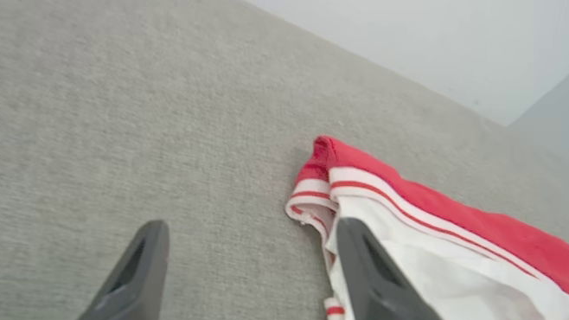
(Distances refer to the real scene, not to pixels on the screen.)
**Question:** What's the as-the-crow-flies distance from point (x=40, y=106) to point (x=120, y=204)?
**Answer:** approximately 63 mm

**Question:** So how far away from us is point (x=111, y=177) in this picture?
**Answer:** approximately 183 mm

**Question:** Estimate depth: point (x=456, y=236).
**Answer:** approximately 225 mm

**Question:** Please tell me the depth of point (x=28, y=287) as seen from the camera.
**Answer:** approximately 140 mm

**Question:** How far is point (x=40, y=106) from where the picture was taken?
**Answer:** approximately 189 mm

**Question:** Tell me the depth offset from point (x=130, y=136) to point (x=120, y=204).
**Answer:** approximately -27 mm

